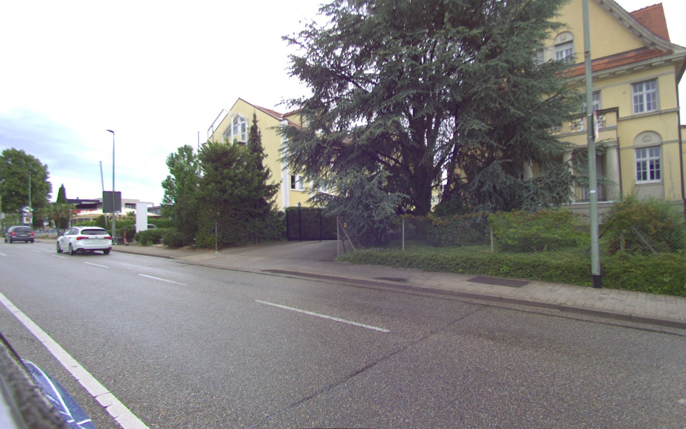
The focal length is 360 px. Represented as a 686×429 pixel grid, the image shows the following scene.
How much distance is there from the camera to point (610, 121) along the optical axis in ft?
54.8

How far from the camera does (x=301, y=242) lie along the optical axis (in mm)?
21584

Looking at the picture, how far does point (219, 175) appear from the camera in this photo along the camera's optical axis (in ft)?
61.4

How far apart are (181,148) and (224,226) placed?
32.1m

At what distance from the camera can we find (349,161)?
12989 millimetres

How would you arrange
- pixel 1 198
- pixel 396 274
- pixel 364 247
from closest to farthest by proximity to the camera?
pixel 396 274
pixel 364 247
pixel 1 198

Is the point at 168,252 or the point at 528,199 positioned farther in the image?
the point at 168,252

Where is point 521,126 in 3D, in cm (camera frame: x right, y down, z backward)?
(592, -271, -1148)

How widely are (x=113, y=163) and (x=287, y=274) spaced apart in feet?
80.5

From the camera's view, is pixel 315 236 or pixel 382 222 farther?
pixel 315 236

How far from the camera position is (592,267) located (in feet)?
25.5

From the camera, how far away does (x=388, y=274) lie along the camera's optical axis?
33.6 feet

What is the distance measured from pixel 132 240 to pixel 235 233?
12.5 m

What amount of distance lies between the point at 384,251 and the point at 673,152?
50.3 ft

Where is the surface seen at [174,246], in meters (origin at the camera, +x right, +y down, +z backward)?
(-9.74, 1.95, -21.22)

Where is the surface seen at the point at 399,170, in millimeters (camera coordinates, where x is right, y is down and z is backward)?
(2843, -1905, -16383)

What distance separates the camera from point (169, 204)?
4519cm

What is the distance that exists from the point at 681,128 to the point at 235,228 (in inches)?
881

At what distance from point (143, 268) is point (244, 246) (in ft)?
23.4

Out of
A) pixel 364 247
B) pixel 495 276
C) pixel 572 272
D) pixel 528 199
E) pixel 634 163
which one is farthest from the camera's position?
pixel 634 163

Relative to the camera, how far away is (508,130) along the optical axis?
473 inches

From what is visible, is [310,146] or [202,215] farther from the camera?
[202,215]

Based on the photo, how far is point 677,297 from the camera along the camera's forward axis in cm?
670
